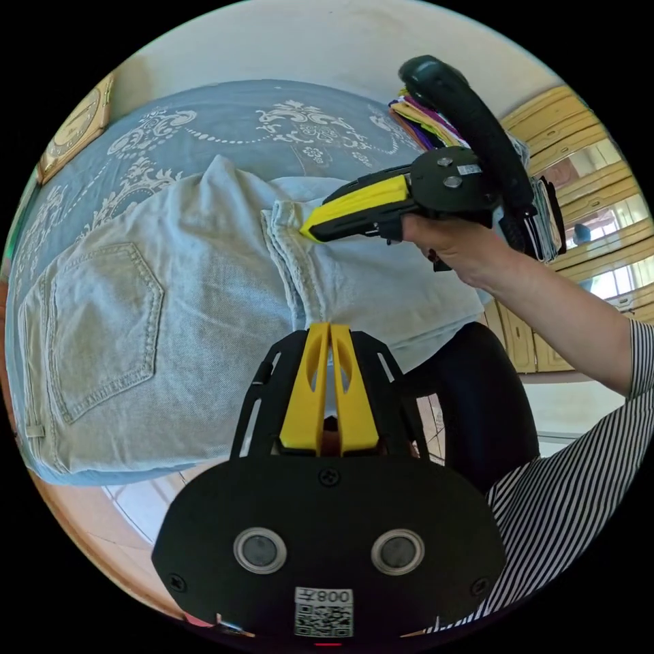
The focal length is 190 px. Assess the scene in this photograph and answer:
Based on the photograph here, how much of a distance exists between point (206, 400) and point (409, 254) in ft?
1.221

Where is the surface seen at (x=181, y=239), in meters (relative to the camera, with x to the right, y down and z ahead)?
(-0.195, -0.124, 0.188)

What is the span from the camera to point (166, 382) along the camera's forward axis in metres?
0.170

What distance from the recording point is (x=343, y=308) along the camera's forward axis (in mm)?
246

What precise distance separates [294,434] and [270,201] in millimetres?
312

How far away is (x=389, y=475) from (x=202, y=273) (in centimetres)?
25.9

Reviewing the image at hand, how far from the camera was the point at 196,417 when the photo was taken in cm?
17.2

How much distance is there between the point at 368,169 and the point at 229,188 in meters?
0.358

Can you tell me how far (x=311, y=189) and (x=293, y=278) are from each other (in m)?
0.172

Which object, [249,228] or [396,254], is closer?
[249,228]

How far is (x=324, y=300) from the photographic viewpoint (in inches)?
9.35

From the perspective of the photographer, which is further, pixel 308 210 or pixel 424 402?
pixel 424 402

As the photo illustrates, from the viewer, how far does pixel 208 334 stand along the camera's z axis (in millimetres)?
195

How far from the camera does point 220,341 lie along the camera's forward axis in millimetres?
200

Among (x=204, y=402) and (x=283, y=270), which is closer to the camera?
(x=204, y=402)

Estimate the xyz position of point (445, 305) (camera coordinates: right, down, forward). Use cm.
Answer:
(21.4, -5.3, 31.8)

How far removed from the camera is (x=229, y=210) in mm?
220

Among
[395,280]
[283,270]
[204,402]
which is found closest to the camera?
[204,402]

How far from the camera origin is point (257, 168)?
27.4cm

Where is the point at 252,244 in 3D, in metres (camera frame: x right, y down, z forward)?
(-0.106, -0.123, 0.234)

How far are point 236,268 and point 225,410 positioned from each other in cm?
17.2

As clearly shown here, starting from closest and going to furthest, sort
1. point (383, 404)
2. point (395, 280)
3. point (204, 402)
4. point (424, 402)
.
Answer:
point (383, 404), point (204, 402), point (395, 280), point (424, 402)

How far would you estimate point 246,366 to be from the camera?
8.17 inches
